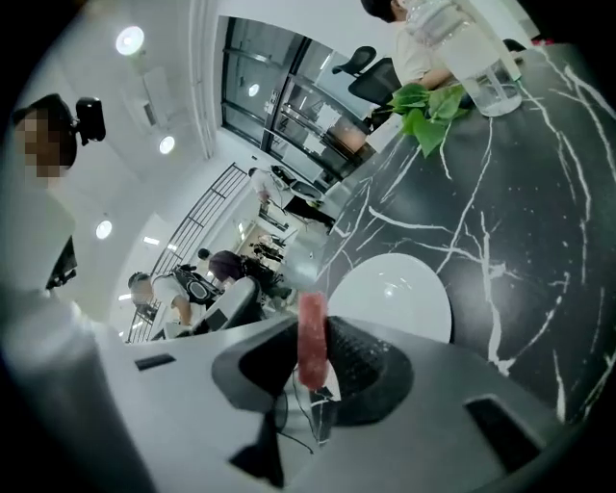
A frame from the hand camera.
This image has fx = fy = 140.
Report the depth value at point (323, 153). Tell me briefly. It's about 11.7 ft away.
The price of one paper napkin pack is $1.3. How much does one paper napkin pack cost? One paper napkin pack costs $1.3.
I'd like the distance from the camera to the empty round plate at (395, 290). Answer in a sentence. The camera is 0.4 ft from the empty round plate at (395, 290).
Could you tell me how far apart point (427, 323) and point (334, 191) really are? Tell me briefly. That's roughly 14.6 ft.
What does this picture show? A gripper holds a reddish strip near a round white plate on a dark table, with green leaves, a clear container and several people in an indoor space beyond.
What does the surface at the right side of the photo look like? Black marble with white veins
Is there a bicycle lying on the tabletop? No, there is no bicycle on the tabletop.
Can you tell how far point (334, 191) is from the camera? Tell me briefly. The depth is 13.7 ft.
